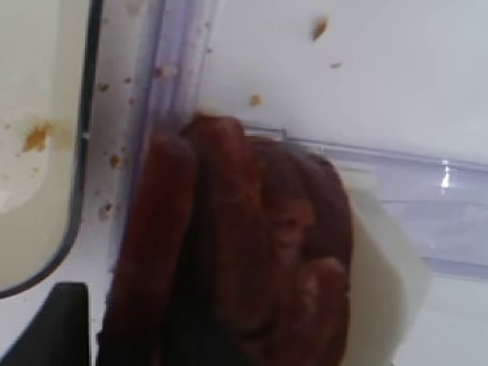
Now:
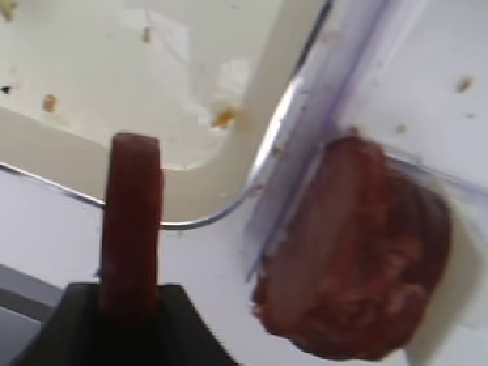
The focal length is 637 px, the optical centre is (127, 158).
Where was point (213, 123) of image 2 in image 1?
[25, 146]
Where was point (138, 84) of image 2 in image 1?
out of view
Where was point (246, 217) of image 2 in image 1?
[104, 245]
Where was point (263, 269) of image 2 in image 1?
hidden
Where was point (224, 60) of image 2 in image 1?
[13, 65]
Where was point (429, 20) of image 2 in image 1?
out of view
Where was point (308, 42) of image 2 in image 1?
[91, 23]
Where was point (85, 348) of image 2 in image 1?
on the gripper
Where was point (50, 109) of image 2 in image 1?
out of view
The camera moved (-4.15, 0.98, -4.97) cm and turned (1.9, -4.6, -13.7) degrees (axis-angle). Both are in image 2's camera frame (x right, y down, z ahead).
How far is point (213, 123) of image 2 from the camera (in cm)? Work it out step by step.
Same point in image 1: (25, 146)
Lens distortion: small
With the camera's turn undone = (25, 146) rotated by (-1.9, 4.6, 13.7) degrees = (80, 149)
Disparity in x = 80 - 213 = -133 px
Pixels from centre = 80 - 127 = -47 px
Depth = (focal length · move right - pixels from centre · move ahead) / disparity = (637 · (-4.15) - (-47) · (-4.97)) / (-133) = (-2643.55 - 233.59) / (-133) = -2877.14 / (-133) = 21.6 cm
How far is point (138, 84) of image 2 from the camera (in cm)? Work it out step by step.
Same point in image 1: out of view, so can't triangulate
Depth ≈ 21.9 cm
